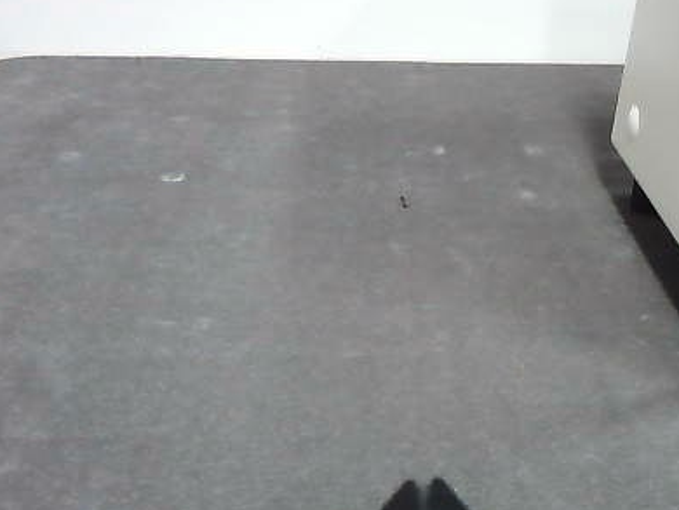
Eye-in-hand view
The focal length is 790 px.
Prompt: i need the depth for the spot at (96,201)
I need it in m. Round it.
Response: 0.48 metres.

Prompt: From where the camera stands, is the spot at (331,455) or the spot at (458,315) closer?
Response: The spot at (331,455).

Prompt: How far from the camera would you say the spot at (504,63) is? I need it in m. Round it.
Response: 0.72 metres.

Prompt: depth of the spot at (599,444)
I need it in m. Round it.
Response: 0.29 metres.

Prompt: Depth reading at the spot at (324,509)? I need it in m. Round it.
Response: 0.27 metres.

